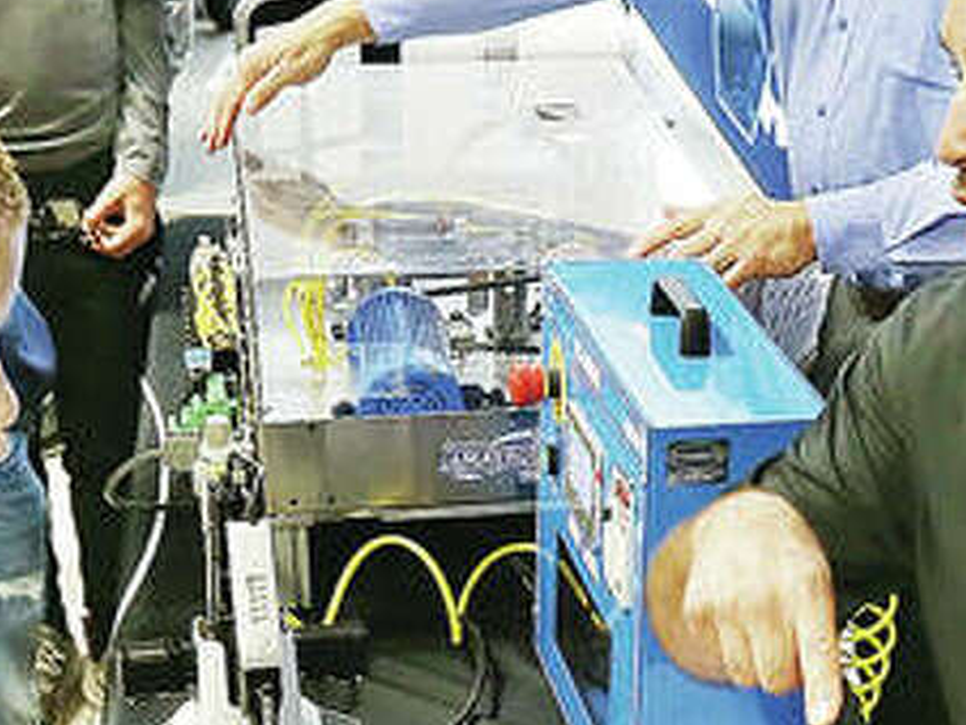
The clear plastic display case is at a depth of 2.27 meters.
